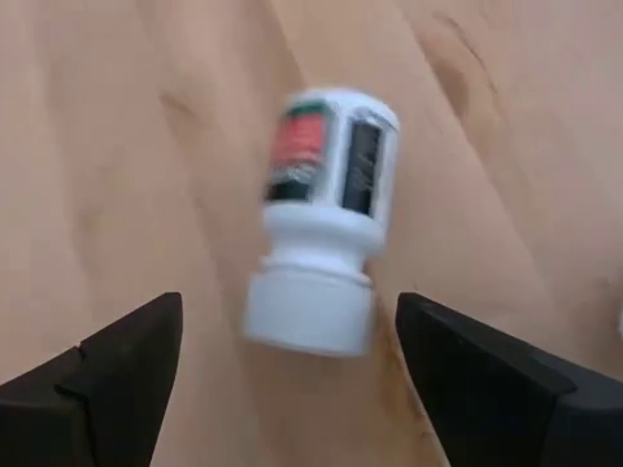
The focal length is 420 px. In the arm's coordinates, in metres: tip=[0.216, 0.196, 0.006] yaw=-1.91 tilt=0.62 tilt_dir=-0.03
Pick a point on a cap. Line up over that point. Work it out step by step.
Cap: at (308, 304)
Going straight down, the gripper lands at: (295, 307)
Offset right in the image ≈ 0.004 m
Offset up in the image ≈ 0.000 m
Image right, in the arm's axes = (cos(yaw), sin(yaw)) = (cos(-1.91), sin(-1.91)) = (-0.333, -0.943)
Image up, in the arm's axes = (-sin(yaw), cos(yaw)) = (0.943, -0.333)
Move = offset right × image right + offset up × image up = 0.004 × (-0.333, -0.943) + 0.000 × (0.943, -0.333) = (-0.001, -0.004) m
Goal = tip + move = (0.216, 0.196) + (-0.001, -0.004) = (0.215, 0.192) m
Distance to move = √((-0.001)² + (-0.004)²) = 0.004 m
Lined up to begin with (within 0.02 m)? 0.004 < 0.02, so yes
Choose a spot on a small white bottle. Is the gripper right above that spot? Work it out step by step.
Small white bottle: at (334, 149)
Going straight down, the gripper lands at: (295, 307)
Offset right in the image ≈ 0.012 m
Offset up in the image ≈ 0.038 m
Image right, in the arm's axes = (cos(yaw), sin(yaw)) = (cos(-1.91), sin(-1.91)) = (-0.333, -0.943)
Image up, in the arm's axes = (-sin(yaw), cos(yaw)) = (0.943, -0.333)
Move = offset right × image right + offset up × image up = 0.012 × (-0.333, -0.943) + 0.038 × (0.943, -0.333) = (0.032, -0.024) m
Goal = tip + move = (0.216, 0.196) + (0.032, -0.024) = (0.248, 0.172) m
Distance to move = √(0.032² + (-0.024)²) = 0.040 m
Lined up (within 0.02 m)? 0.040 ≥ 0.02, so no
